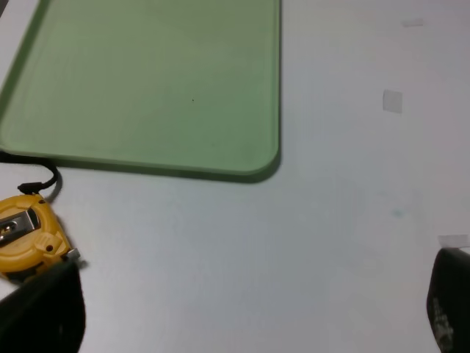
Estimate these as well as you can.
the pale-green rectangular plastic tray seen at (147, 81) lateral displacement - Left 4 inches.
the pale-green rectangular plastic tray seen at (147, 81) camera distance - 18 inches.
